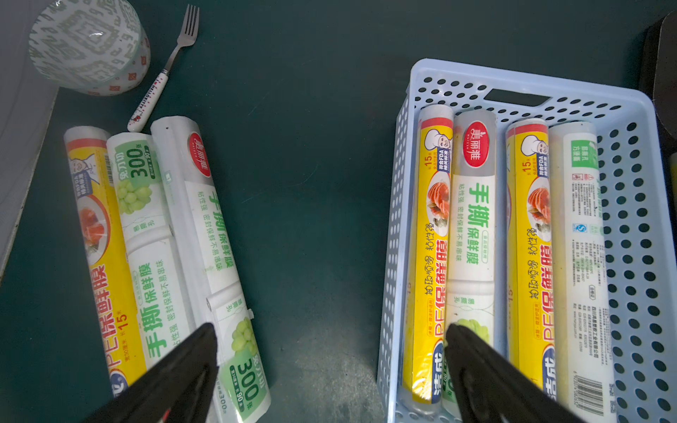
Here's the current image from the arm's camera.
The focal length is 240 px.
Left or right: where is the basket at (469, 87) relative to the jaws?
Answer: Right.
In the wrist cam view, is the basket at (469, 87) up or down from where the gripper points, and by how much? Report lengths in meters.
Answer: Up by 0.081 m.
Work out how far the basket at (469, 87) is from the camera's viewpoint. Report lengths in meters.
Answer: Roughly 0.255 m.
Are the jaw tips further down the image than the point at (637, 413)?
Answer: No.
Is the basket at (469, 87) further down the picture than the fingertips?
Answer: No.
